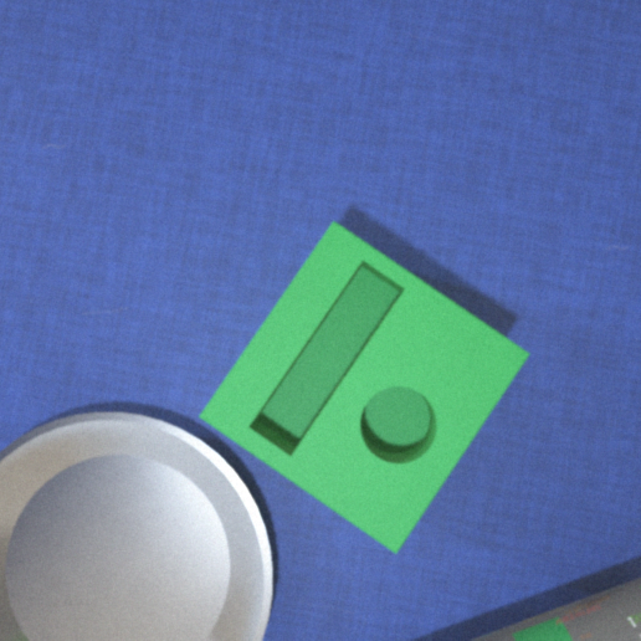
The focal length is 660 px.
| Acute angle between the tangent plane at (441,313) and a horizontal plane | 0° |
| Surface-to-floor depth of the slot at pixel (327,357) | 2.0 cm |
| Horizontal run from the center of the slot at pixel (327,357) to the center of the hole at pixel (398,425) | 3.3 cm |
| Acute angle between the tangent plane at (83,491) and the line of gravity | 90° |
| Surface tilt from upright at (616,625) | 31° |
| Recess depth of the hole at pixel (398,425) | 2.0 cm |
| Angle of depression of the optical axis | 87° |
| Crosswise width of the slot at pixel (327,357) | 1.7 cm |
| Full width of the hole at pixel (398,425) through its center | 2.6 cm |
